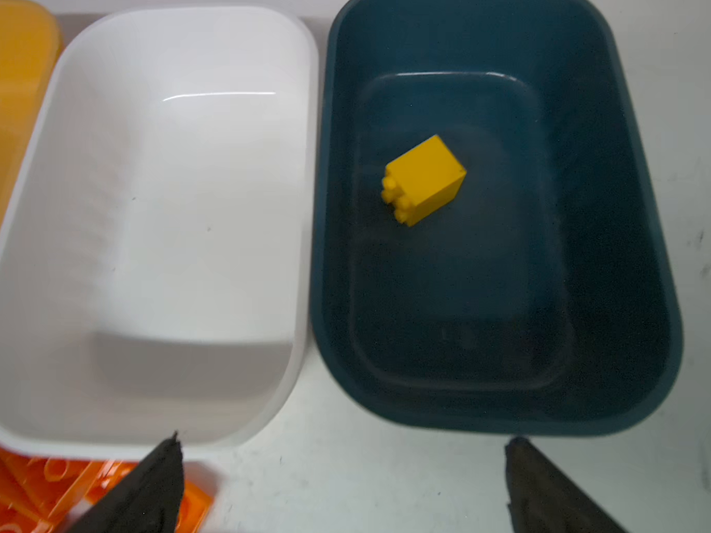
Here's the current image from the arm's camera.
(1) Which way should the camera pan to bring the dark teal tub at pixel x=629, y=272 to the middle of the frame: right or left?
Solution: right
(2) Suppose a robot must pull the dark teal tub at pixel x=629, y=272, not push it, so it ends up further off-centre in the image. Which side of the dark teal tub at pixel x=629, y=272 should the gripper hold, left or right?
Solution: right
